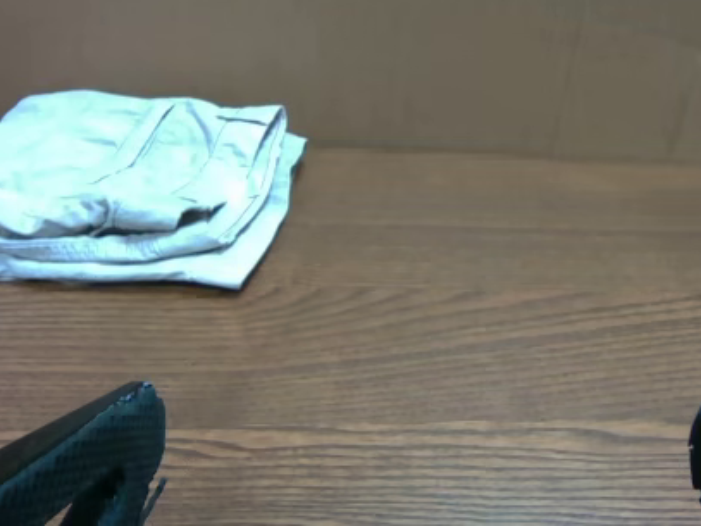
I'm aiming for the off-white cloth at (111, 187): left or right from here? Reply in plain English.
Left, no doubt.
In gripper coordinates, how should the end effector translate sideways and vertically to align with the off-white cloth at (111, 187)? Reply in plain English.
It's 0.240 meters left and 0.090 meters down in the gripper's frame.
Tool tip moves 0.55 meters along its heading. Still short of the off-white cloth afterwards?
no
